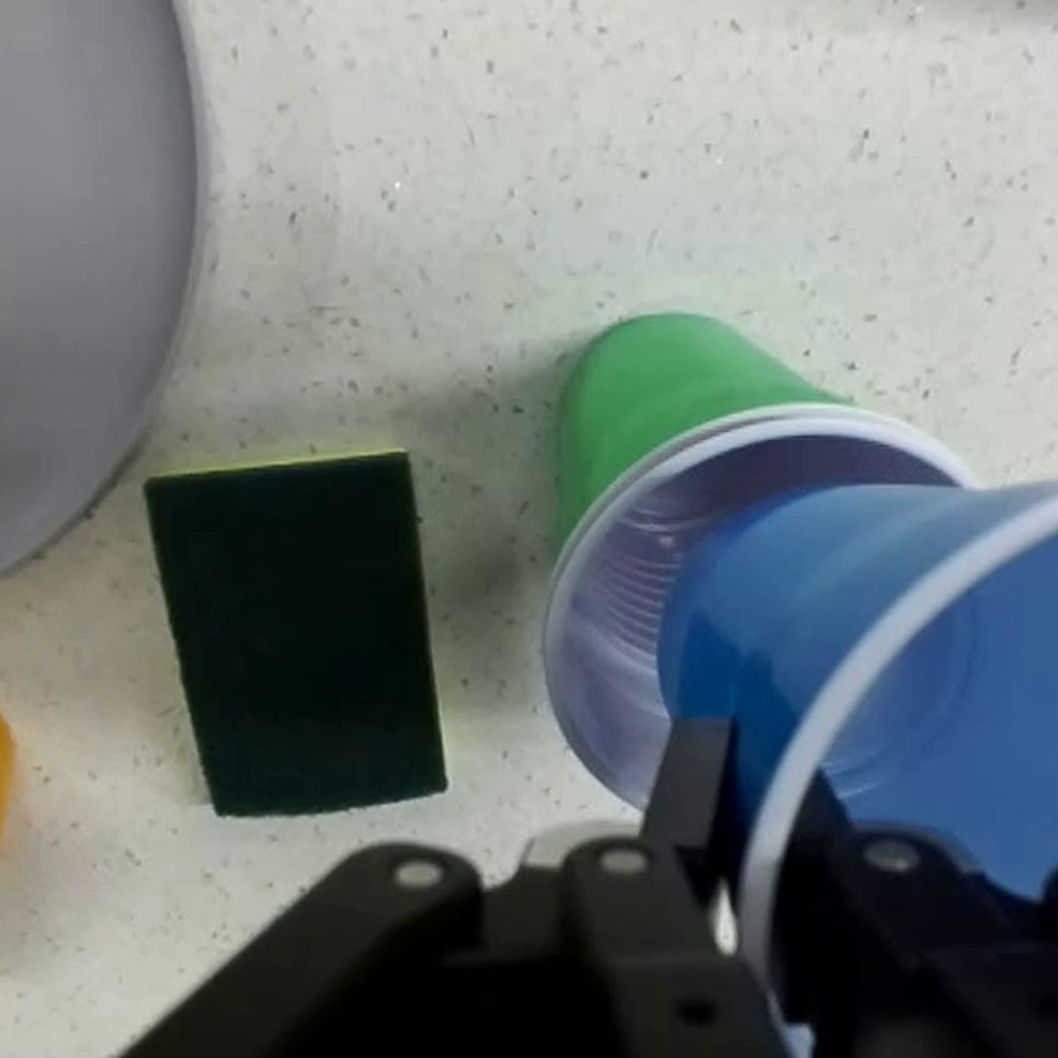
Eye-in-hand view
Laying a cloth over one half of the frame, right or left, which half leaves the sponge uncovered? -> Right
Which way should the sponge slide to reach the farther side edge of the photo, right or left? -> Right
